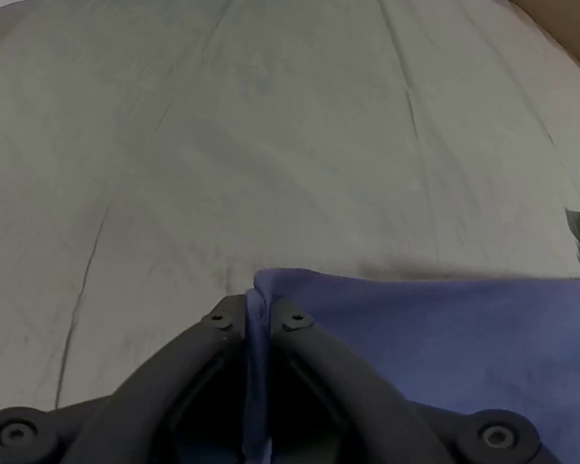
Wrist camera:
Between point (67, 125) and point (276, 48), which is at greater depth?
point (276, 48)
Depth reading at point (387, 250), in inches? No need to be exact.
roughly 11in
Which of the two, point (402, 27) or point (519, 245), is further from the camera?
point (402, 27)
What depth would a depth sensor at the camera report for point (202, 342), in inches? No need to be exact.
roughly 3in
I'd like the distance from the camera to point (267, 10). In inches, please. No need to be exact.
roughly 18in
dist point (402, 27) to point (519, 245), in inches? No need to be exact.
roughly 16in
Length of the straight line joining point (276, 48) and point (387, 250), in inches? No need to be exact.
roughly 12in
